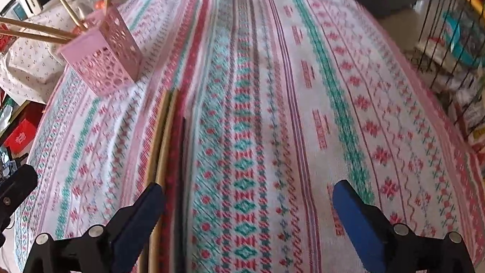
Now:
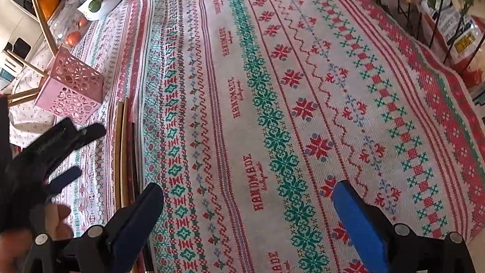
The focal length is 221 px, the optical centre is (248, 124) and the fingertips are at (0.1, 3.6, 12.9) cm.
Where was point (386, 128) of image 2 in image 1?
[433, 183]
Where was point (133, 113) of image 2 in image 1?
[186, 108]
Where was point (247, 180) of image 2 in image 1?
[330, 208]
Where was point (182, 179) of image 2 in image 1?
[254, 196]
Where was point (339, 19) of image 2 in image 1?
[406, 91]
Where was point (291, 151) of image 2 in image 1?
[369, 187]
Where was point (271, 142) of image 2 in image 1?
[354, 177]
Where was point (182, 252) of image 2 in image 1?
[238, 272]
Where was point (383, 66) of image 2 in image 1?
[435, 137]
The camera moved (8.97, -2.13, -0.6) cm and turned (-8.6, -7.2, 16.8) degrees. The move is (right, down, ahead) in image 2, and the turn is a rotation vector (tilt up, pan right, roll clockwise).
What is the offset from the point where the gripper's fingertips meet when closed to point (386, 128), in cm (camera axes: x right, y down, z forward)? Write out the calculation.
Match in image 1: (433, 183)
Lens distortion: too large to triangulate
Depth ~ 12.1 cm
Right of the camera ~ 8.8 cm
Down from the camera ~ 0.3 cm
Offset = (right, down, depth) - fingertips = (8.8, 0.3, 12.1) - (0.1, 3.6, 12.9) = (8.7, -3.3, -0.8) cm
If I closed now, would that point be between the fingertips? no
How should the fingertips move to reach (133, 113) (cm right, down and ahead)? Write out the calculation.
Match in image 1: (186, 108)
Lens distortion: too large to triangulate
Depth ~ 23.1 cm
Right of the camera ~ -13.4 cm
Down from the camera ~ -1.3 cm
Offset = (right, down, depth) - fingertips = (-13.4, -1.3, 23.1) - (0.1, 3.6, 12.9) = (-13.5, -4.9, 10.2) cm
If I closed now, would that point be between the fingertips? no
